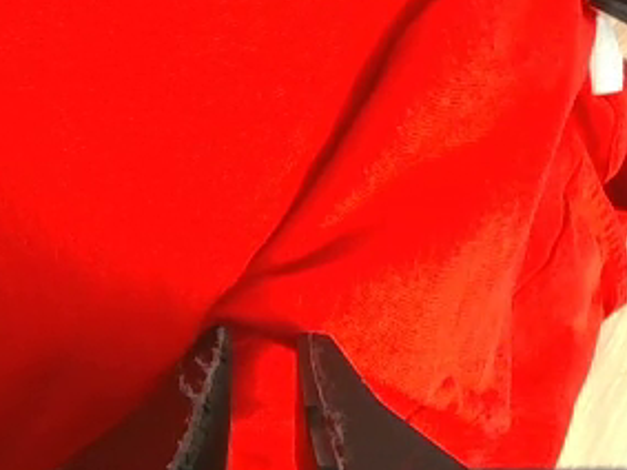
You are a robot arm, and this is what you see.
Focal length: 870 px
[INFO] the surface at (x=388, y=72) depth (from camera) (mm): 176
[INFO] which nearer the surface at (x=218, y=134) vs the surface at (x=393, y=213): surface at (x=218, y=134)
[INFO] distance from camera to the surface at (x=300, y=353) (mm): 132
[INFO] the surface at (x=371, y=140)-the surface at (x=550, y=448) closer to camera: surface at (x=371, y=140)
[INFO] the surface at (x=213, y=47) depth value (mm): 136
[INFO] Euclidean the surface at (x=300, y=353)–the surface at (x=218, y=134) (mm): 37
[INFO] the surface at (x=213, y=47) → the surface at (x=371, y=140) length (mm): 44
[INFO] Euclidean the surface at (x=388, y=72)–the surface at (x=393, y=213) (mm): 29
